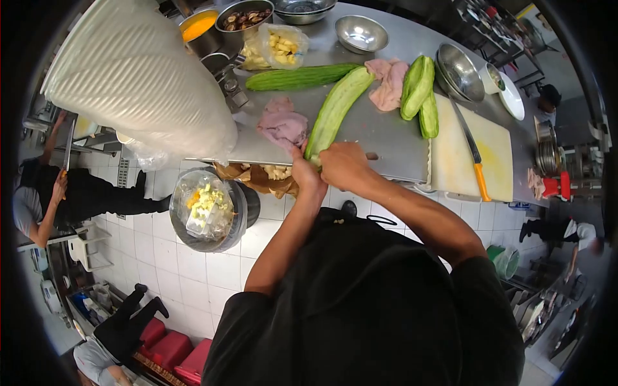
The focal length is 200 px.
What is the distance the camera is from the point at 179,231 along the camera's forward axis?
74.9 cm

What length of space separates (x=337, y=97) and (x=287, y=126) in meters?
0.153

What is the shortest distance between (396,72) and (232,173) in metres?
0.638

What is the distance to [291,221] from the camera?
385 mm

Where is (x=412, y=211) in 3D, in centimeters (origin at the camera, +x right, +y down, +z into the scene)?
(15.8, 2.4, 29.0)

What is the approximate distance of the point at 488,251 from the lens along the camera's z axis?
4.815 feet

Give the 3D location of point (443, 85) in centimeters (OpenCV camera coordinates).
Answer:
(42.8, -36.7, 47.6)

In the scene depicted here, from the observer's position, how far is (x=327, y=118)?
46.5 centimetres

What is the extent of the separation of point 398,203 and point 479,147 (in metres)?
0.485

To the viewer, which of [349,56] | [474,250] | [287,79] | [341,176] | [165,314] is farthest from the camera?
[165,314]

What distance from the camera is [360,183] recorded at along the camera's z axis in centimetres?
32.4

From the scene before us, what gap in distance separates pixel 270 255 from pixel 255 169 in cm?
42.5

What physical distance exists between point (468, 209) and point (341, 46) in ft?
5.773

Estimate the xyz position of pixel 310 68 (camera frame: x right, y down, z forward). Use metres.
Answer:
(-0.012, -0.350, 0.461)

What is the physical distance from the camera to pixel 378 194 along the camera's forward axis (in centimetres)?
31.3

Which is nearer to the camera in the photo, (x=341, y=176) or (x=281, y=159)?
(x=341, y=176)

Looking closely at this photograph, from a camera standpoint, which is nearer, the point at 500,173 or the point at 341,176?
the point at 341,176

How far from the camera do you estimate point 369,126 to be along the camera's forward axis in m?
0.495

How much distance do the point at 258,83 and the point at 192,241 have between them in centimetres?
75.7

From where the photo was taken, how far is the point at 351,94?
477 millimetres

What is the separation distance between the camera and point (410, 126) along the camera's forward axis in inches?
19.41

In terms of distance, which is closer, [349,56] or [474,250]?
[474,250]

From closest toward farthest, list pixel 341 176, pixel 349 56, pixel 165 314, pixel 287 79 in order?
1. pixel 341 176
2. pixel 287 79
3. pixel 349 56
4. pixel 165 314
